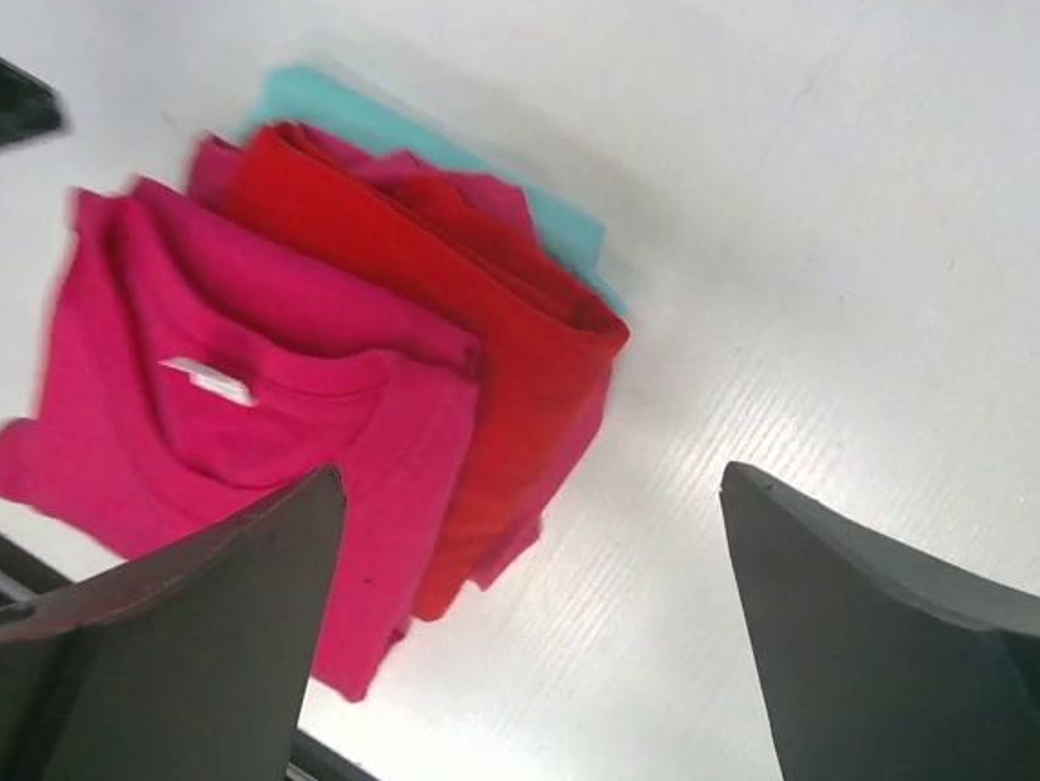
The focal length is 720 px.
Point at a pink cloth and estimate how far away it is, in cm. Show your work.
Position in the image: (138, 456)
Edges: (48, 344), (438, 528)
Span in pixels = sqrt((438 - 48)**2 + (528 - 344)**2) = 431 px
Physical span ~ 19.7 cm
Depth = focal length * physical span / span in pixels = 720 * 19.7 / 431 = 32.9 cm
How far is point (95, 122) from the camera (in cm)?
40.7
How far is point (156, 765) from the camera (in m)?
0.08
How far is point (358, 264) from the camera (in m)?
0.32
